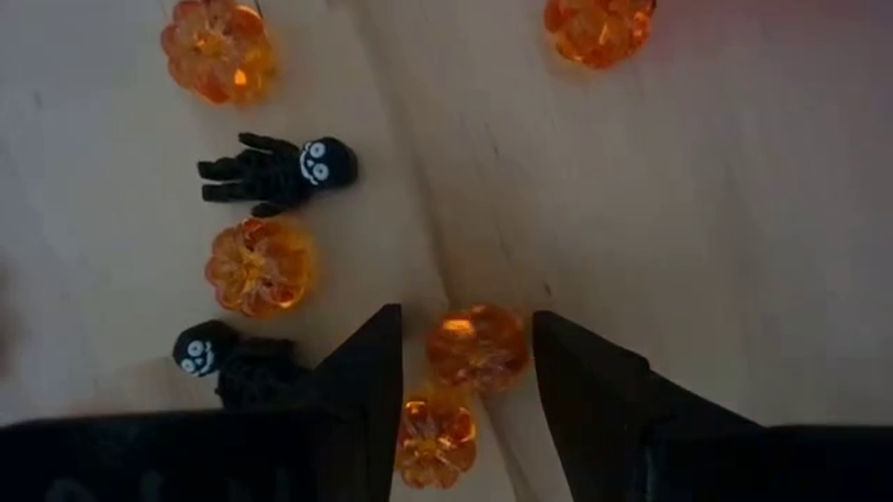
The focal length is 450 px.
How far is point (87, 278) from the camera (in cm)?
11.4
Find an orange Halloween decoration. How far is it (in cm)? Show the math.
Location: (215, 42)
Opposite edges: (165, 52), (272, 52)
Size in pixels = 272 - 165 = 107 px
Real size ≈ 2.4 cm
Distance from the camera = focal length × real size / size in pixels = 450 × 2.4 / 107 = 10.1 cm
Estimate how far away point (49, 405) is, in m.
0.12
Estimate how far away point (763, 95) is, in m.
0.10
